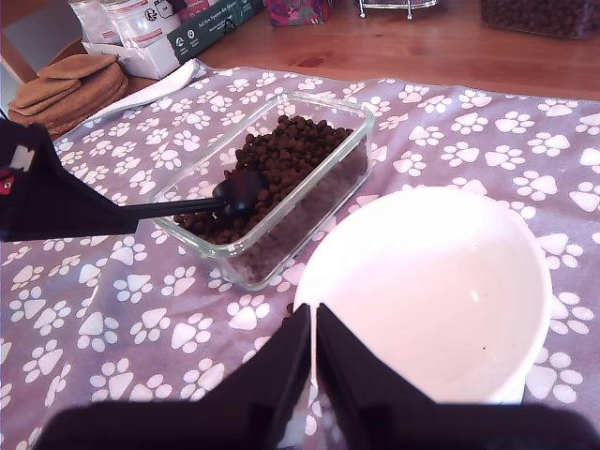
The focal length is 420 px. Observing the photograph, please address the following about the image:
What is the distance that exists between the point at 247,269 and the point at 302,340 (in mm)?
206

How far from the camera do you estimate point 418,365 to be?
0.721 ft

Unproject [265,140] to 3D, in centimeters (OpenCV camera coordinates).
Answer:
(-3.8, -8.1, 39.4)

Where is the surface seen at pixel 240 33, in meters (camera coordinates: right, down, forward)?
(-0.116, -0.339, 0.745)

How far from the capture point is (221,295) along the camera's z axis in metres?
0.335

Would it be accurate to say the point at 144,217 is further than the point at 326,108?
No

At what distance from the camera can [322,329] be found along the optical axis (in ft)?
0.360

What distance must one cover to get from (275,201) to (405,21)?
43.3 cm

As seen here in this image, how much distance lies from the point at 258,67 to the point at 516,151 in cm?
39.9

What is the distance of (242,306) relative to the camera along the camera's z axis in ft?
1.056

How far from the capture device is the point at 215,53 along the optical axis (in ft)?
2.314

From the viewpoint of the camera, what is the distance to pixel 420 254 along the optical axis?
250 mm

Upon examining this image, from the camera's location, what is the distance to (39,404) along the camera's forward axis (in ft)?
1.003

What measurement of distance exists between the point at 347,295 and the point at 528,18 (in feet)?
1.436

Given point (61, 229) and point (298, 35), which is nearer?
point (61, 229)

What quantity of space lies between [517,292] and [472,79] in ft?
1.130

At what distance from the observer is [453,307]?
0.230 m

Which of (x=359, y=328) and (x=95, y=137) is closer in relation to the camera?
(x=359, y=328)

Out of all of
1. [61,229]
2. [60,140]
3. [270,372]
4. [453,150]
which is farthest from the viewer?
[60,140]

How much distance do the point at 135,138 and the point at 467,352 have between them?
496 mm

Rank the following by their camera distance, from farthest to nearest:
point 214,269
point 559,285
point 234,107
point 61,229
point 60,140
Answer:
point 60,140 > point 234,107 > point 214,269 > point 559,285 > point 61,229

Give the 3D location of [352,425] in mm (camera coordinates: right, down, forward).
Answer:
(8, 36, 77)

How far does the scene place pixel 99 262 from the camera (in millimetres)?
399
